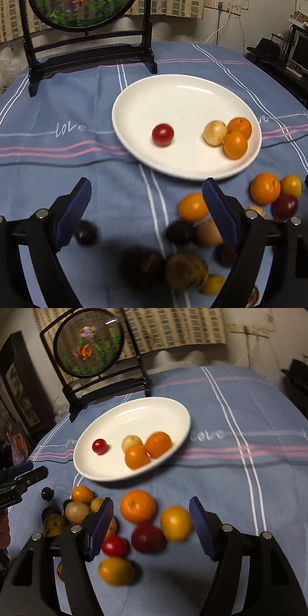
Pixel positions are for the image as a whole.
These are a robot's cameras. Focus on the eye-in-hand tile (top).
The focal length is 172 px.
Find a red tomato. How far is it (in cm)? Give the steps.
Position in the image: (162, 134)
Endpoints: (162, 123), (162, 147)
Size in pixels = 147 − 123 = 24 px
Real size ≈ 3.4 cm
Depth = focal length × real size / size in pixels = 172 × 3.4 / 24 = 24.4 cm
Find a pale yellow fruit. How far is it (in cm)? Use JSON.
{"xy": [214, 133], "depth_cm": 23.6}
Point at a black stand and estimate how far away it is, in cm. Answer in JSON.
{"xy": [90, 55], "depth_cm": 42.7}
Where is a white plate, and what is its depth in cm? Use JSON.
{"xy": [182, 91], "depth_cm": 34.9}
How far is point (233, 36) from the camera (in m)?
1.050
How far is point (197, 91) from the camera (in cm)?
34.8
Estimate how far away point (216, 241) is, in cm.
13.4
